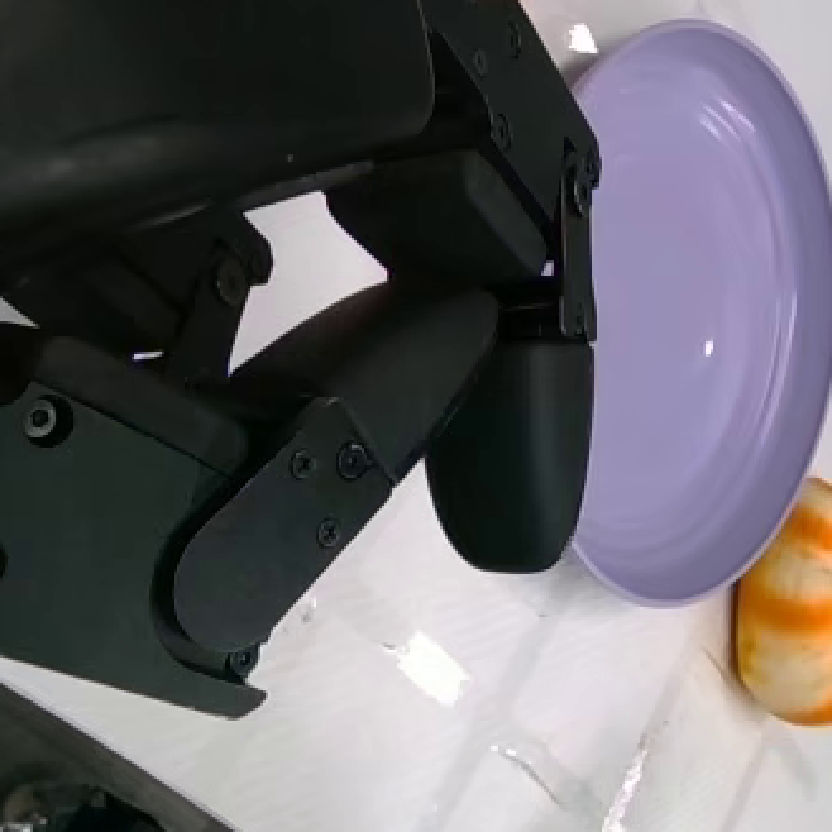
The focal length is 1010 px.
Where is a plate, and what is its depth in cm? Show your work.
Position in the image: (716, 218)
Edge pixels: (705, 593), (709, 24)
Apparent size = sqrt((709 - 705)^2 + (593 - 24)^2) = 569 px
True size ≈ 20.1 cm
Depth = focal length * true size / apparent size = 1010 * 20.1 / 569 = 35.7 cm
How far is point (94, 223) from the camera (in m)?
0.068
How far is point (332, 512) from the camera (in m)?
0.103
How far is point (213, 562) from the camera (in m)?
0.091
